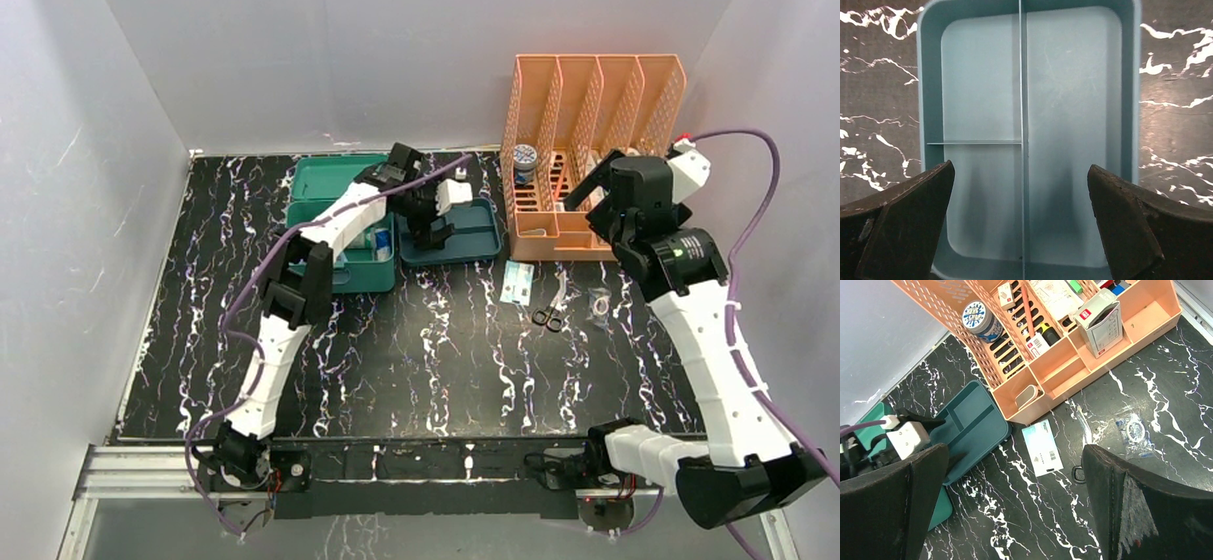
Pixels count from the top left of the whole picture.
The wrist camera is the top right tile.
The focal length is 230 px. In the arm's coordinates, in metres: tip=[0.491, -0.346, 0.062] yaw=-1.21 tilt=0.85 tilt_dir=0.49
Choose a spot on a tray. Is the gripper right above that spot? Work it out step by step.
Tray: pixel (1073, 87)
Going straight down, the gripper lands at: (1026, 164)
Gap right in the image: about 0.037 m
Gap up in the image: about 0.060 m
Image right, in the arm's axes = (cos(yaw), sin(yaw)) = (cos(-1.21), sin(-1.21)) = (0.353, -0.936)
Image up, in the arm's axes = (-sin(yaw), cos(yaw)) = (0.936, 0.353)
Move = gap right * image right + gap up * image up = 0.037 * (0.353, -0.936) + 0.060 * (0.936, 0.353) = (0.069, -0.013) m
Goal = tip + move = (0.491, -0.346) + (0.069, -0.013) = (0.560, -0.359) m
Length of the move = sqrt(0.069^2 + (-0.013)^2) = 0.070 m
Lined up (within 0.02 m)? 0.070 >= 0.02, so no
